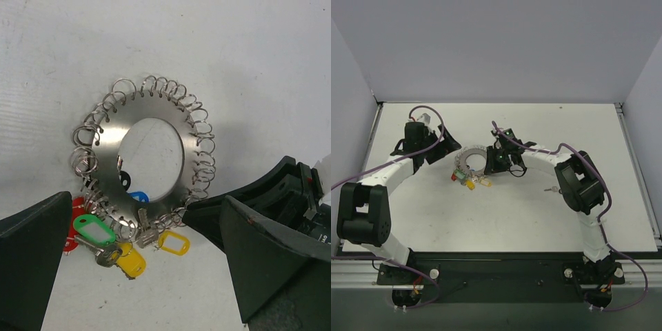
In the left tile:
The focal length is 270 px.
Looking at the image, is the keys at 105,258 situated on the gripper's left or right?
left
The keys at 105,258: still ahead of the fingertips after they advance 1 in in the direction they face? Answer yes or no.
no
